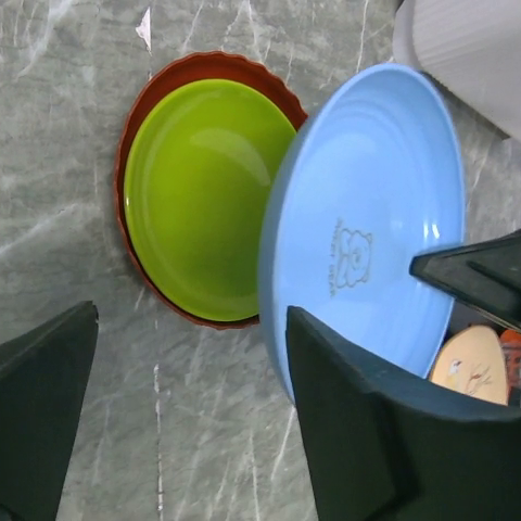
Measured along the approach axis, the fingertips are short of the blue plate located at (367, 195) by 0.11 meters.
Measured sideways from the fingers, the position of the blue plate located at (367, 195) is 0.10 meters to the right.
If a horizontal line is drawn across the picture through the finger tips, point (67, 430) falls below it.
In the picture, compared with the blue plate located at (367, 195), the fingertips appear lower.
